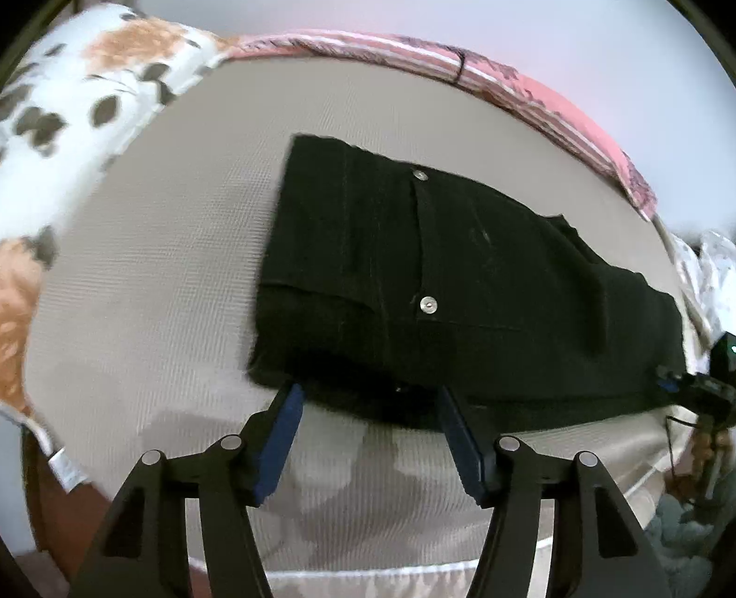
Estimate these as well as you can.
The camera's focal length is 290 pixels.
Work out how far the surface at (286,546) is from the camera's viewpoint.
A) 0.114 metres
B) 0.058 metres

A

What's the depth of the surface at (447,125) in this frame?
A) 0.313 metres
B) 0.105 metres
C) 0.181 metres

A

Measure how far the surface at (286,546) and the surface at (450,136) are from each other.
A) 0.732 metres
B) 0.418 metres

B

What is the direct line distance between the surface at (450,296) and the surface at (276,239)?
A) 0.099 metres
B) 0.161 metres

A

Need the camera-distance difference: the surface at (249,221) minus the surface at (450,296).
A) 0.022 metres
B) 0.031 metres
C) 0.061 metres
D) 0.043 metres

D

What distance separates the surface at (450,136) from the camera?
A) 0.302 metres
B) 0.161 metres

A

